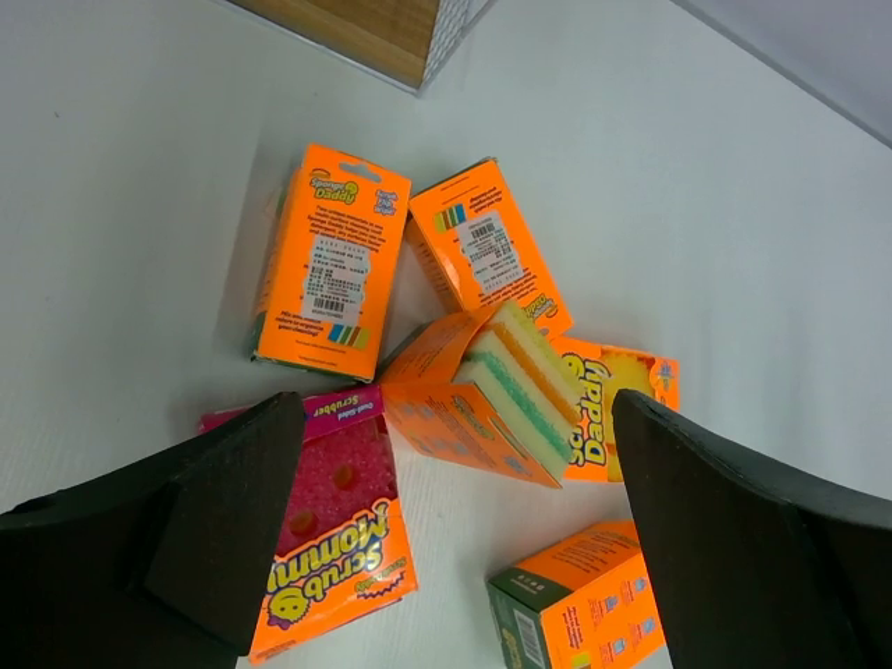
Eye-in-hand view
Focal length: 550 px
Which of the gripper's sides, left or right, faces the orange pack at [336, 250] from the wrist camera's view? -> Left.
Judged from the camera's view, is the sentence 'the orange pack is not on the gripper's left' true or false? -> False.
